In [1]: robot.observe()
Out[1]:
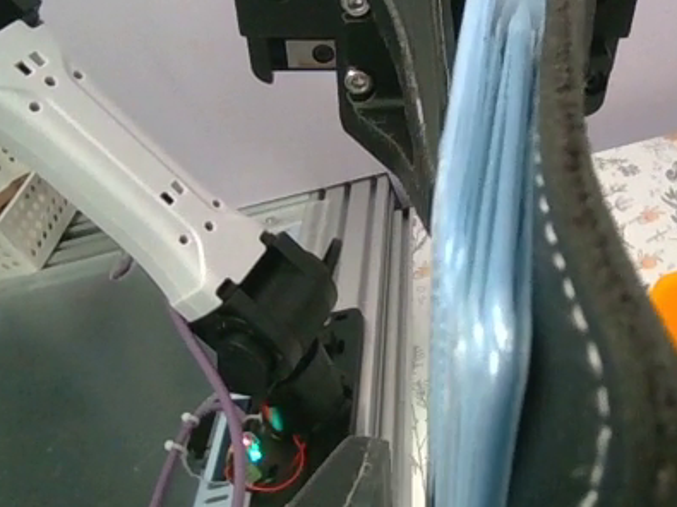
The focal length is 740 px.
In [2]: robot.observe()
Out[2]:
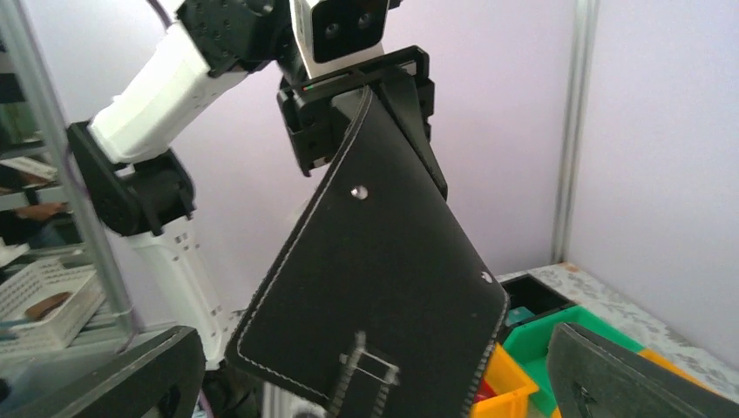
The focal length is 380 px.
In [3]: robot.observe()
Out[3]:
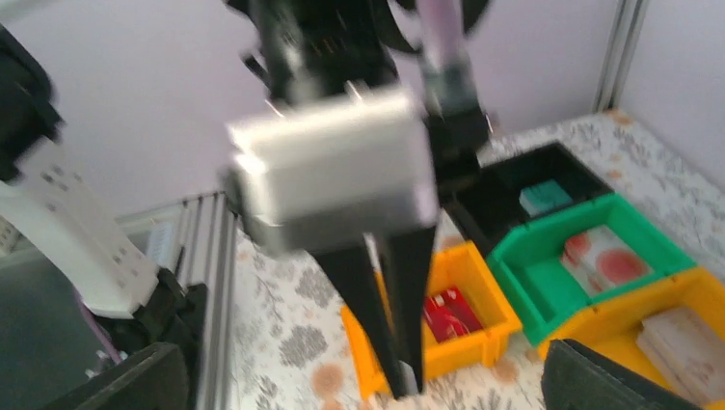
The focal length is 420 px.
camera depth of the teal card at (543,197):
23.7 in
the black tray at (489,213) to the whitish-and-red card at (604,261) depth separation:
5.3 in
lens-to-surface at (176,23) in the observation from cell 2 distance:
12.2 in
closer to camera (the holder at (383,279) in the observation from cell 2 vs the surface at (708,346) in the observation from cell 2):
the holder at (383,279) in the observation from cell 2
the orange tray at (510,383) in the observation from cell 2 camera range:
21.3 in
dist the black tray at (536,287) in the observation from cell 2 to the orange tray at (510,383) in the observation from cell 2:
9.8 in
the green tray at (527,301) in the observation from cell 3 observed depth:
18.3 in
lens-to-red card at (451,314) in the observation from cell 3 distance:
19.4 in
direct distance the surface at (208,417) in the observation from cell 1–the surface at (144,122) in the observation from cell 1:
13.1 in
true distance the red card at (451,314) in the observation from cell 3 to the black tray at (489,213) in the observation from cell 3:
7.5 in
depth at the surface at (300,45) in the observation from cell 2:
8.4 in
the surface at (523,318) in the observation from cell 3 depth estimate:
18.4 in
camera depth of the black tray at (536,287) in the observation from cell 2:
28.9 in
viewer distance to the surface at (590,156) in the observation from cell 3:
26.2 in
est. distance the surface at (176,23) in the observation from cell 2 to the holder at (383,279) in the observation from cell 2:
12.1 in
